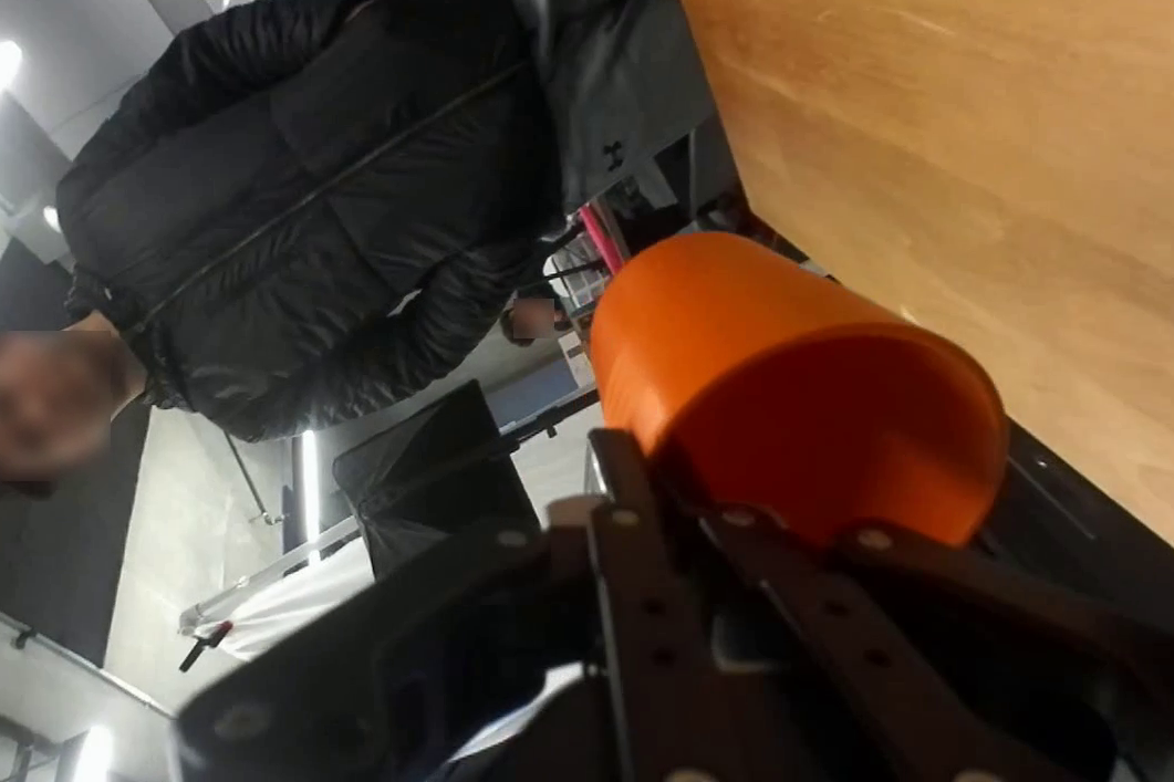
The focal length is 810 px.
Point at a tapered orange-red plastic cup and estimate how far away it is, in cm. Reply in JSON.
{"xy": [812, 413], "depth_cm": 20.1}
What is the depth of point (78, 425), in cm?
99.8
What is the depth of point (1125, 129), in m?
0.261
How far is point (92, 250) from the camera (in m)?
1.061
